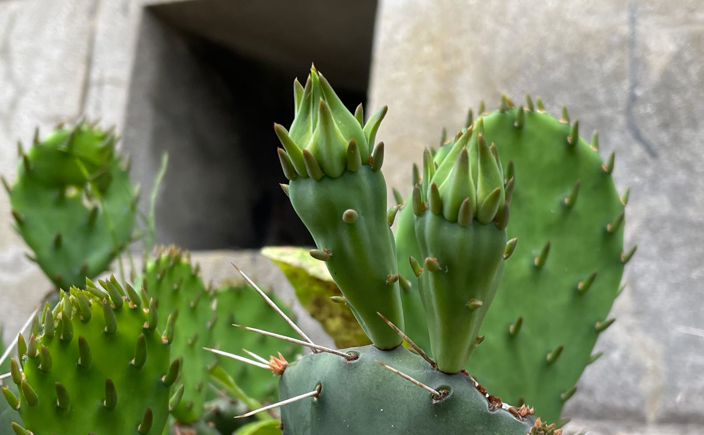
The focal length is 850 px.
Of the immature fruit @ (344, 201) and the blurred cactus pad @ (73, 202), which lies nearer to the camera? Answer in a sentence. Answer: Pretty sure it's the immature fruit.
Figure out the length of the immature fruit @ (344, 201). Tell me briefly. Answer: Approximately 0.071 metres.
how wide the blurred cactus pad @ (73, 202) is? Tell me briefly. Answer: 0.067 metres
